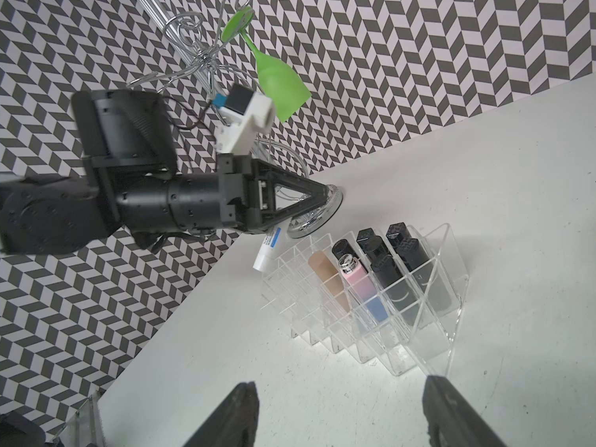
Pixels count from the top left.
**Question:** Given the point at (x=258, y=38) and the point at (x=570, y=13), return the one farther from the camera.
**Answer:** The point at (x=258, y=38)

**Question:** The point at (x=445, y=43) — depth? No need to be exact. Write numbers in words.
**Answer:** Seventeen inches

**Question:** For this image, is the point at (x=311, y=404) less than 5.6 inches away from the camera? (Y/N)
**Answer:** N

**Question:** What's the depth of the point at (x=439, y=169) in this frame? No need to be exact. Write numbers in words.
**Answer:** Sixteen inches

